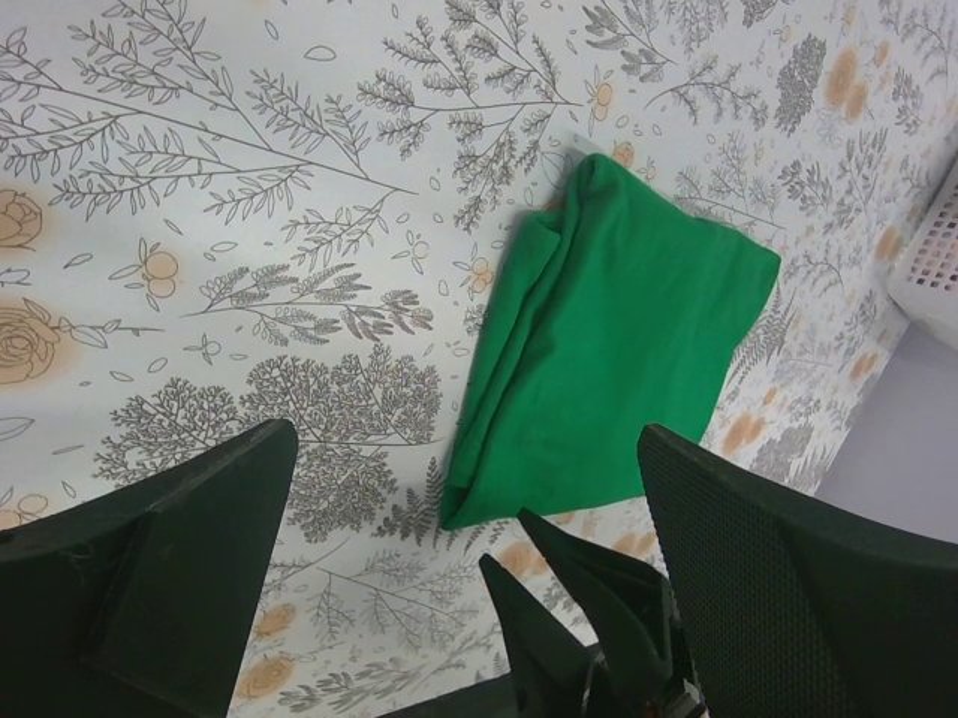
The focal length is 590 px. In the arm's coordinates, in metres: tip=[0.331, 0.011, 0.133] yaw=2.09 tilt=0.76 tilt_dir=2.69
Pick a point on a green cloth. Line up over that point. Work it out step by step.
Green cloth: pixel (626, 299)
Where the gripper would land: (279, 300)
Error right in the image ≈ 0.184 m
Error up in the image ≈ -0.033 m
Image right, in the arm's axes = (cos(yaw), sin(yaw)) = (cos(2.09), sin(2.09)) = (-0.496, 0.868)
Image up, in the arm's axes = (-sin(yaw), cos(yaw)) = (-0.868, -0.496)
Move = error right × image right + error up × image up = 0.184 × (-0.496, 0.868) + (-0.033) × (-0.868, -0.496) = (-0.063, 0.176) m
Goal = tip + move = (0.331, 0.011) + (-0.063, 0.176) = (0.268, 0.187) m
Distance to move = √((-0.063)² + 0.176²) = 0.187 m
Lined up before the move (within 0.02 m)? 0.187 ≥ 0.02, so no
